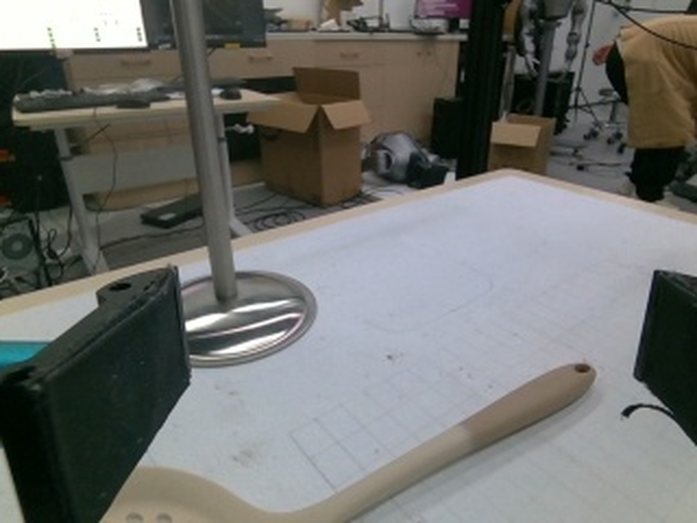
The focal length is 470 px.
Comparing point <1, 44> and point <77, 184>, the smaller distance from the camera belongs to point <1, 44>.
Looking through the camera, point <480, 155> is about 1.6 m away.
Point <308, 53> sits 2.6 m from the camera.
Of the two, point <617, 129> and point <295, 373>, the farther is point <617, 129>.
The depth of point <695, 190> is 2.7 m.
